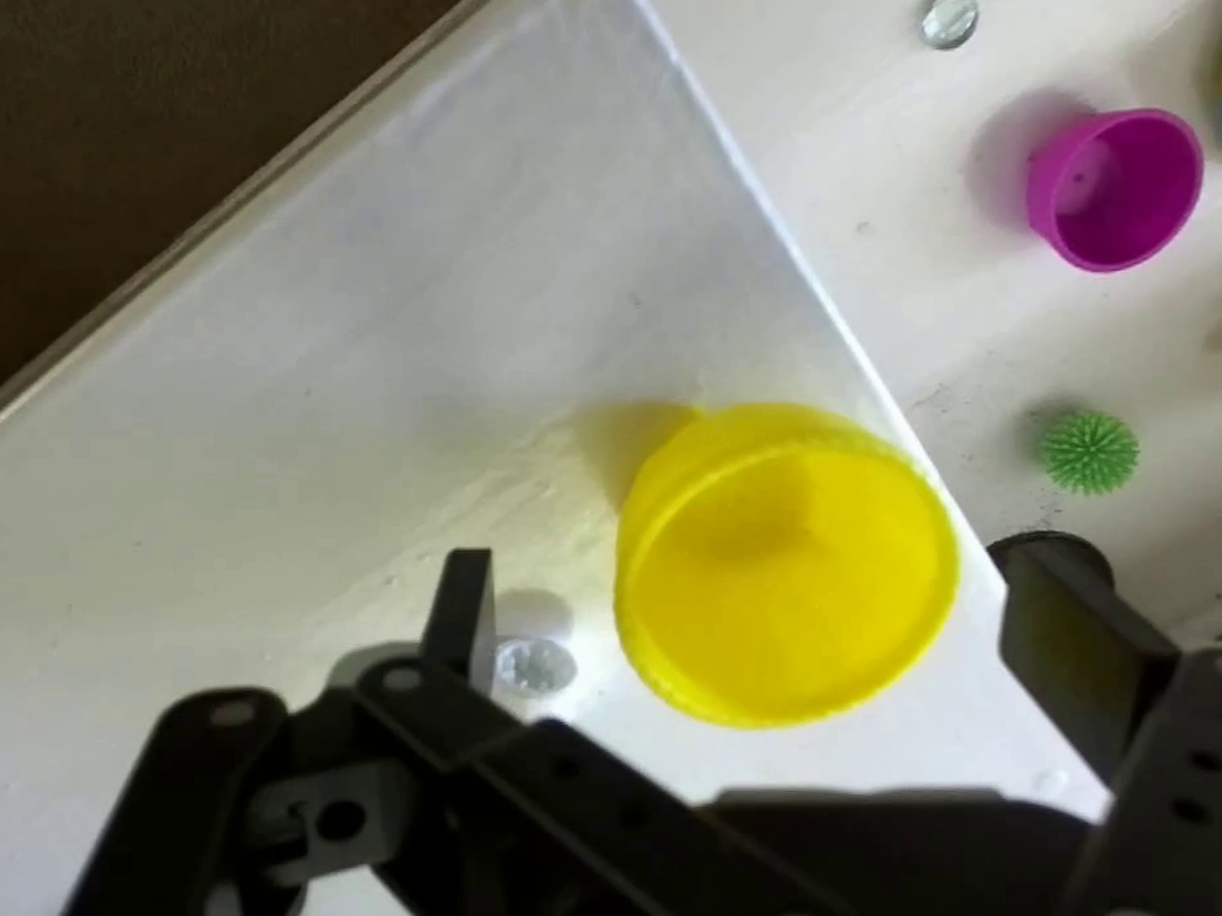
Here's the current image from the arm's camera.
Taking the purple bowl at 1115,182 as reference, the yellow bowl at 785,549 appears on the left side in the photo.
The vertical direction in the picture that takes the purple bowl at 1115,182 to the yellow bowl at 785,549 is down.
toward the yellow bowl at 785,549, the camera-relative depth direction for the purple bowl at 1115,182: closer
